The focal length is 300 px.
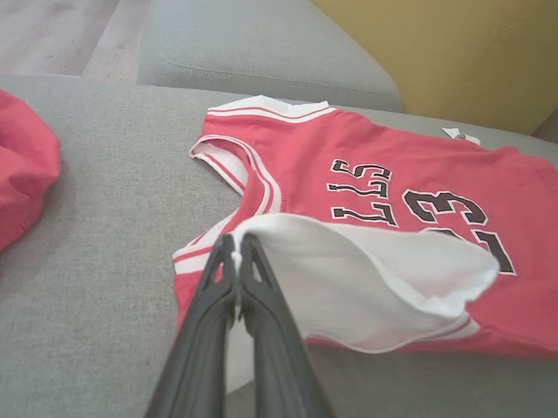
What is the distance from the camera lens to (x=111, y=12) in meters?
1.560

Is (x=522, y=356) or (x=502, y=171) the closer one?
(x=522, y=356)

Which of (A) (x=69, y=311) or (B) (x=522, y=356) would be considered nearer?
(A) (x=69, y=311)

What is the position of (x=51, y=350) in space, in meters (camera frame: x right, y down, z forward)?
(-0.123, 0.077, 0.144)

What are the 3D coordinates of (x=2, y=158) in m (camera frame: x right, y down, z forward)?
(-0.174, -0.032, 0.165)

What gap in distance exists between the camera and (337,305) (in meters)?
0.134

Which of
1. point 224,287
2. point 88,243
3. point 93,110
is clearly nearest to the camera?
point 224,287

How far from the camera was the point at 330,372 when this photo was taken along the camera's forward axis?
7.24 inches

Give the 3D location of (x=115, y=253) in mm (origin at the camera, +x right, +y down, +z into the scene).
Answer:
(-110, 30, 189)

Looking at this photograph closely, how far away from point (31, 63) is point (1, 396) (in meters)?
1.339

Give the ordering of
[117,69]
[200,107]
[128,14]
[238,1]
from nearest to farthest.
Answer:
1. [200,107]
2. [238,1]
3. [117,69]
4. [128,14]

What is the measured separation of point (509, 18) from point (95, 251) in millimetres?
745

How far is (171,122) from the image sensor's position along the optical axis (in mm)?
312

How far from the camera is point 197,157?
26.8 cm

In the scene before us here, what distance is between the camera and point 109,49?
1232mm

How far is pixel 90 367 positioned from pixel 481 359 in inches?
9.99

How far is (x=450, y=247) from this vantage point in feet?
0.411

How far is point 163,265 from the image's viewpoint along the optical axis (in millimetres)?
193

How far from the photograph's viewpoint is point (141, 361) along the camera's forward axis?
0.507 ft

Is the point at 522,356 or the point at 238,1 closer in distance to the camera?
the point at 522,356

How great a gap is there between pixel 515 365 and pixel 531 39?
0.615 meters

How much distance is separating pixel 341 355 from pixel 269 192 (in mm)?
127

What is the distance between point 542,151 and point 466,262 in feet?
1.874
